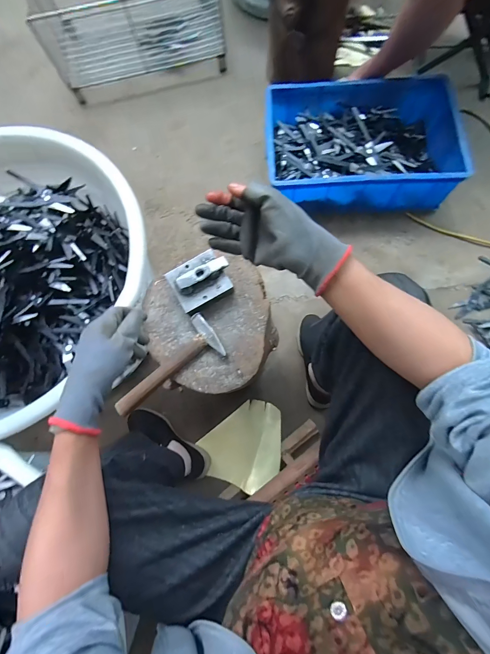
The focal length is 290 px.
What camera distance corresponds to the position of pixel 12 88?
1.249m

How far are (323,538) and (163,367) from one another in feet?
1.142

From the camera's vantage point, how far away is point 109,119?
1.089 metres

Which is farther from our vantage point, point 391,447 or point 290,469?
point 290,469

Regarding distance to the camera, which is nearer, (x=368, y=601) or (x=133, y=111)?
(x=368, y=601)

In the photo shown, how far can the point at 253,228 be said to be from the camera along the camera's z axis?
345 millimetres

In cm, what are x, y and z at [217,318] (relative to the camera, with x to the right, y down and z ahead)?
(-5.0, -1.5, 52.7)

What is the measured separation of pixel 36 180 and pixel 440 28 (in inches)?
39.60

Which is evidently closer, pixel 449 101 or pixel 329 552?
pixel 329 552

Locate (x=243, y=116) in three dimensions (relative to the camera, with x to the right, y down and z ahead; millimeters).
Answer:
(-6, -748, 1041)

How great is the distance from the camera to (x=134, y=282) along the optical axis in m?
0.518

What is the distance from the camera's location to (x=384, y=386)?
368 mm

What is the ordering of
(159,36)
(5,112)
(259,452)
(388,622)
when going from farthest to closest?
(5,112), (159,36), (259,452), (388,622)

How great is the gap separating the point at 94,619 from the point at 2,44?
1.912m

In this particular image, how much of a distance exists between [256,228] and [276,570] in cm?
34.3

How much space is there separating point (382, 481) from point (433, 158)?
0.948 metres

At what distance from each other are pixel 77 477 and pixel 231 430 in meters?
0.519

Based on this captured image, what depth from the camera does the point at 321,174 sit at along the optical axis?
33.12 inches

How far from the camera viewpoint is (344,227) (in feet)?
2.856

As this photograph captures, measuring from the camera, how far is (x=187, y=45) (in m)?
1.028

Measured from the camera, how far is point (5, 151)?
2.162 ft

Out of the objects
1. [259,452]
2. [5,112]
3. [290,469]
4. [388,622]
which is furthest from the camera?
[5,112]

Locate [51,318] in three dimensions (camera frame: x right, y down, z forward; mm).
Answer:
(-496, -21, 752)
